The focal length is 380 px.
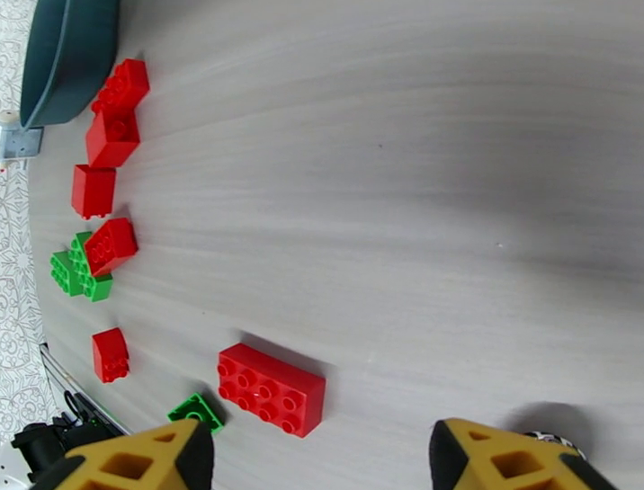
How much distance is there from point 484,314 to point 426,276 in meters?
0.030

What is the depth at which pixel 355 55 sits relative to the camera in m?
0.161

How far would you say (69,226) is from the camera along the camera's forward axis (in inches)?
14.31

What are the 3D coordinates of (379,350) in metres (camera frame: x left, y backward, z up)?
(-0.027, -0.175, -0.050)

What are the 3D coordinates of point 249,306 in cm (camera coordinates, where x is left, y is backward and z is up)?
(4.2, -21.6, -3.5)

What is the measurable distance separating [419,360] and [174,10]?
284 mm

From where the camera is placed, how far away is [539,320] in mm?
133

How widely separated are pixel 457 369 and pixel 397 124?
11.0 centimetres

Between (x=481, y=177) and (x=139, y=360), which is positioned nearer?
(x=481, y=177)

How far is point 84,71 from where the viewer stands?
25.1 cm

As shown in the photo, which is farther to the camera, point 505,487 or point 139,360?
point 139,360

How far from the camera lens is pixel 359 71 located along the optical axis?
0.528ft

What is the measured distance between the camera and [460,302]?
5.95 inches

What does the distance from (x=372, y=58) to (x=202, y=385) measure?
0.239 metres

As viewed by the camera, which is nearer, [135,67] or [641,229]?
[641,229]

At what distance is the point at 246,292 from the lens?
0.215 meters

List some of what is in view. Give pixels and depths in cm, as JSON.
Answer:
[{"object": "eight-stud red brick", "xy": [271, 388], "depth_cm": 18.7}]

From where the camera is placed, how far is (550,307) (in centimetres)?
12.9
